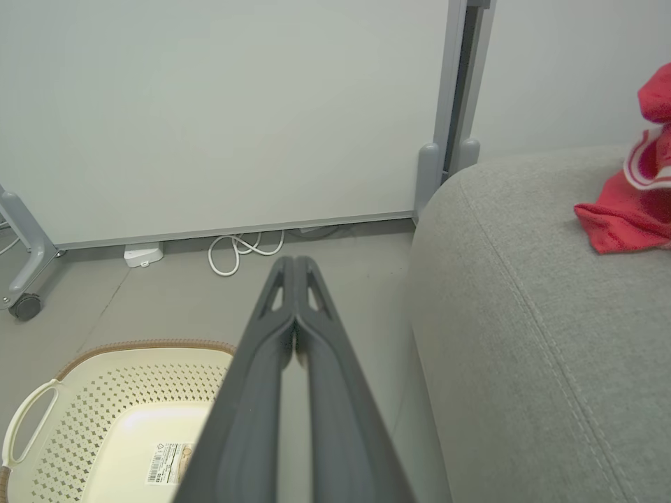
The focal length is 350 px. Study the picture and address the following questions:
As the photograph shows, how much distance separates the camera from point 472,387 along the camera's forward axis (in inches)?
11.88

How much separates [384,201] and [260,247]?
0.333 metres

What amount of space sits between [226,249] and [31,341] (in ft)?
1.579

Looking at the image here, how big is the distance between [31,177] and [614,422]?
1.003 metres

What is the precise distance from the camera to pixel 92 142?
25.37 inches

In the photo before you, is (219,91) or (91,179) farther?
(91,179)

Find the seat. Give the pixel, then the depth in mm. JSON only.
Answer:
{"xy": [551, 334], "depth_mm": 249}

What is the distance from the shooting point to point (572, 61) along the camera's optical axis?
2.053 feet

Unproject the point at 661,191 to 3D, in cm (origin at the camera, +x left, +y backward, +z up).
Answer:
(-25.6, -28.3, 4.8)

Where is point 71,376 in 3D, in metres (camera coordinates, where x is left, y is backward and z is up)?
(0.382, -0.448, -0.183)

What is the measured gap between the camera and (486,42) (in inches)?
23.62

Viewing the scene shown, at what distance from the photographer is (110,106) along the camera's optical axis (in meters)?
0.604

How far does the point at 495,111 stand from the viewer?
68.3 centimetres

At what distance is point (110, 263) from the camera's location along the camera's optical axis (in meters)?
0.862

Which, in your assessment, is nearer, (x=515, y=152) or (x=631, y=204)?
(x=631, y=204)

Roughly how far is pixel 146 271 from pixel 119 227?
0.129 metres

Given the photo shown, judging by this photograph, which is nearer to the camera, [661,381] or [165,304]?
[661,381]

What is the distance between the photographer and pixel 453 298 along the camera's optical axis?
352 millimetres
